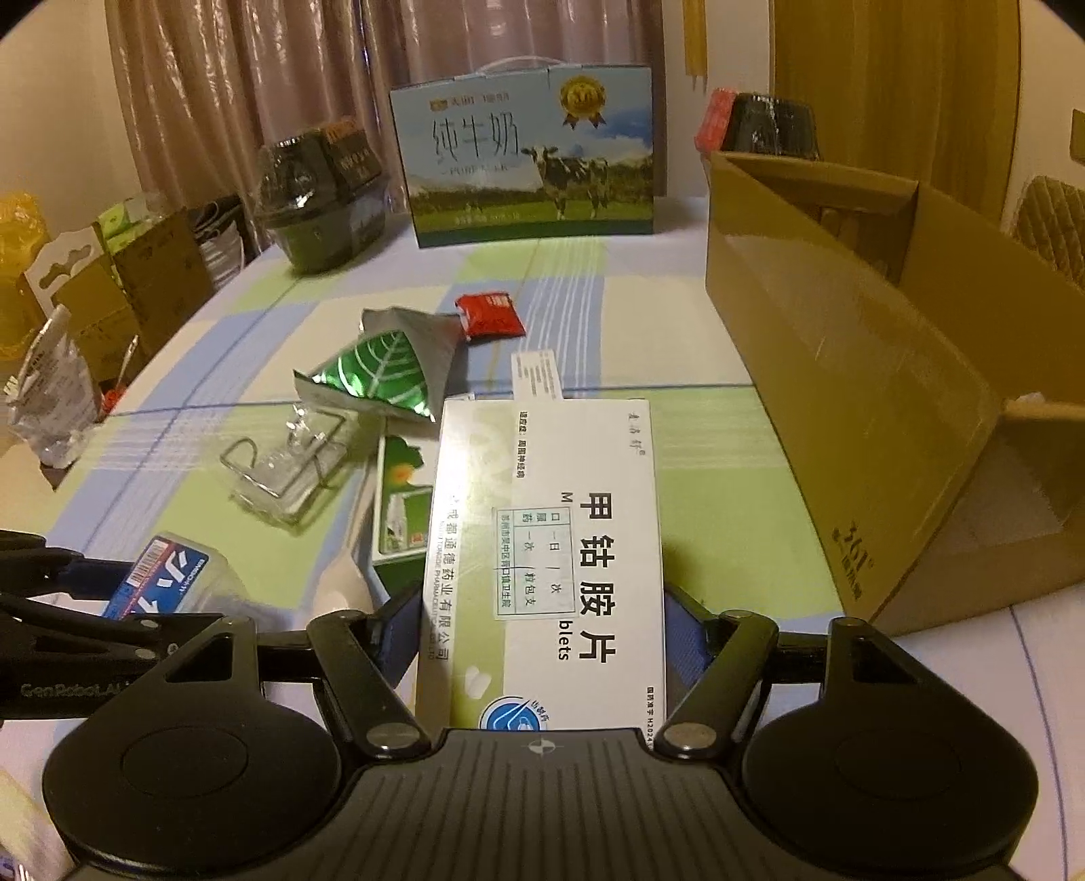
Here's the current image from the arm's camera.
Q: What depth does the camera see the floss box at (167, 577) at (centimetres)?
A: 16.9 cm
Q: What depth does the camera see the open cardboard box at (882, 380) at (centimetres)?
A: 15.5 cm
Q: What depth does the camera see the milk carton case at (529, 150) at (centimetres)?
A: 45.5 cm
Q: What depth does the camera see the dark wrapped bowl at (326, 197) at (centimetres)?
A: 46.6 cm
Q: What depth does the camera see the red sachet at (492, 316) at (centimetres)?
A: 38.2 cm
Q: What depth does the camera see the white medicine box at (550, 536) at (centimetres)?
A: 13.6 cm
